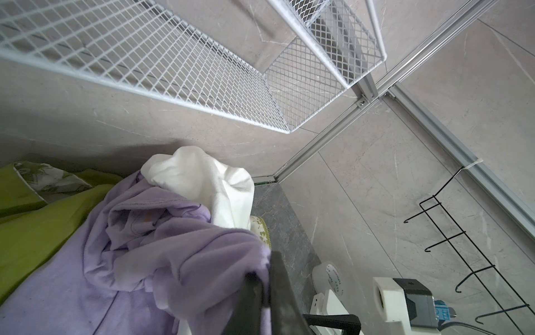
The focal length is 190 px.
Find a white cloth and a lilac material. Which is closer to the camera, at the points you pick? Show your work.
White cloth: at (190, 173), depth ≈ 26.4 cm
Lilac material: at (88, 297), depth ≈ 19.9 cm
Comparison: 19.9 < 26.4
Closer to the camera: lilac material
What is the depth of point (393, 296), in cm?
18.6
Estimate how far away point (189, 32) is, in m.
0.199
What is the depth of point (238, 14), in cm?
21.9
